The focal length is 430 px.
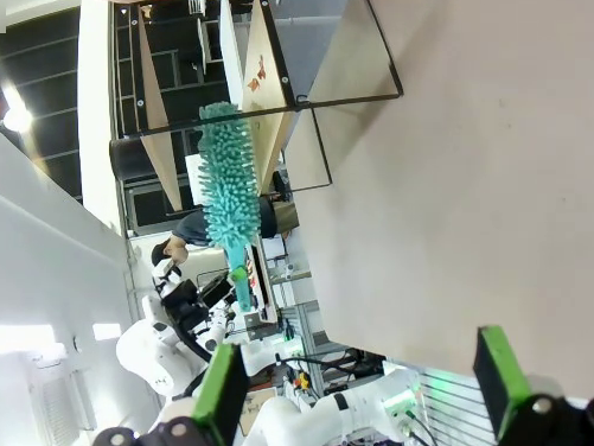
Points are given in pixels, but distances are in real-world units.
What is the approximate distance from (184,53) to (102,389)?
15.528 feet

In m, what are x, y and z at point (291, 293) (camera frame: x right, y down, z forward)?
(-0.055, 0.635, 3.802)

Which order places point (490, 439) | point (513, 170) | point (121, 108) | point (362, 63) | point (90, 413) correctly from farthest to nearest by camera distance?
point (121, 108) → point (90, 413) → point (490, 439) → point (362, 63) → point (513, 170)

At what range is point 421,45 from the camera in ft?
1.516

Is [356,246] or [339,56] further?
[356,246]

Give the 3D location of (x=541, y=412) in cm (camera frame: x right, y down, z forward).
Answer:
(5.7, 4.4, 8.1)

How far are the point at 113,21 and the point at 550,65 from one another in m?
6.328

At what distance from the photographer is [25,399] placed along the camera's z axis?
2182 millimetres

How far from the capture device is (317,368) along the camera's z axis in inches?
92.89

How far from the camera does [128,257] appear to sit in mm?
5279

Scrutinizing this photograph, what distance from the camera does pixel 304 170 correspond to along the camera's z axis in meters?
1.128

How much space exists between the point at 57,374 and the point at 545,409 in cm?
345.4

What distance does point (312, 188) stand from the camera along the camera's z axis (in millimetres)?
1074

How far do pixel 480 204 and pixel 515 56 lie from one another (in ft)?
0.536

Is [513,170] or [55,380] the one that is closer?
[513,170]

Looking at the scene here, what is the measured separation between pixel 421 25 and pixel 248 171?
1.439 feet

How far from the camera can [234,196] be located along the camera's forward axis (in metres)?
0.784

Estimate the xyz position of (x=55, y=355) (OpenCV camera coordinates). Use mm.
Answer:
(-1880, 1022, 2826)

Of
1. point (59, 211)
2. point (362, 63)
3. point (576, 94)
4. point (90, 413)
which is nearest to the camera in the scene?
point (576, 94)

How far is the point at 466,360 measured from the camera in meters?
0.498

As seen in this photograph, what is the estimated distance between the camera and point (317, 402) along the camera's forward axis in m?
1.025

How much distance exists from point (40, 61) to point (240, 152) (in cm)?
563.2

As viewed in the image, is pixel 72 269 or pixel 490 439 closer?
pixel 490 439
